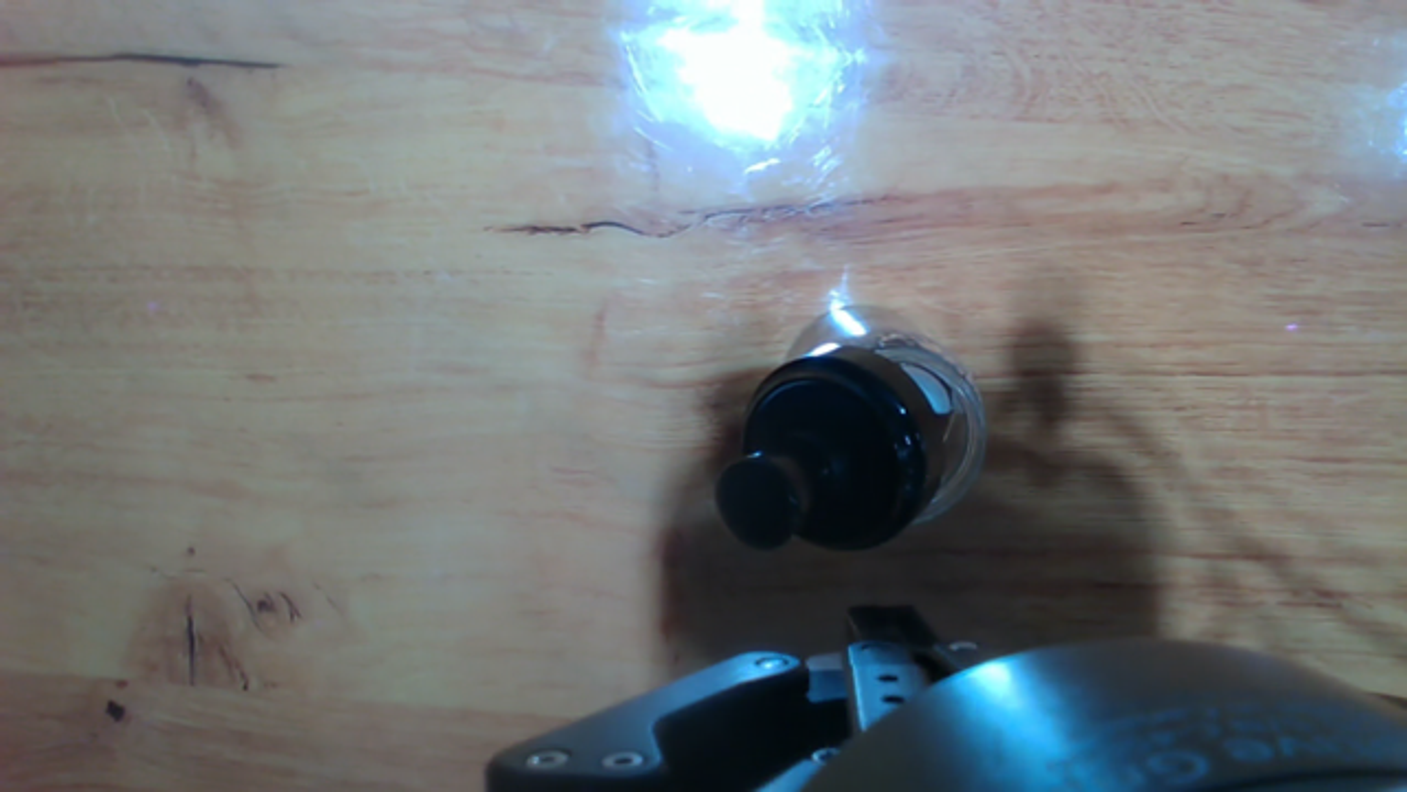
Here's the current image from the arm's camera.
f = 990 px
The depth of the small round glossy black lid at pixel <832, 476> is 0.293 m.
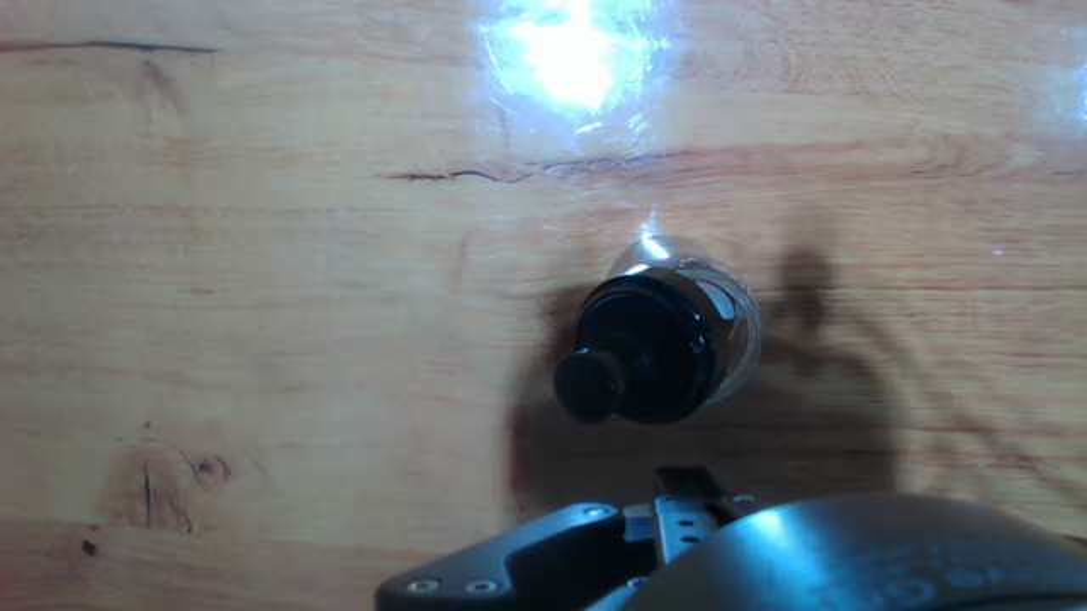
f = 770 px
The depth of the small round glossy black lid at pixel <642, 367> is 0.293 m.
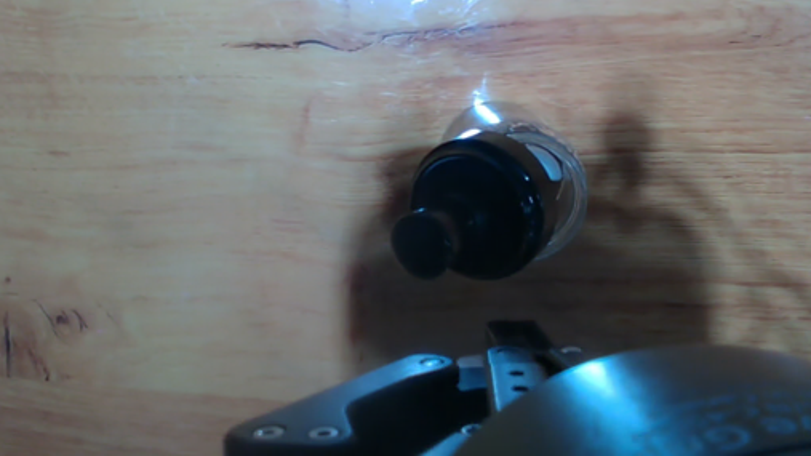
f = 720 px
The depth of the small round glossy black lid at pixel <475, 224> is 0.292 m.
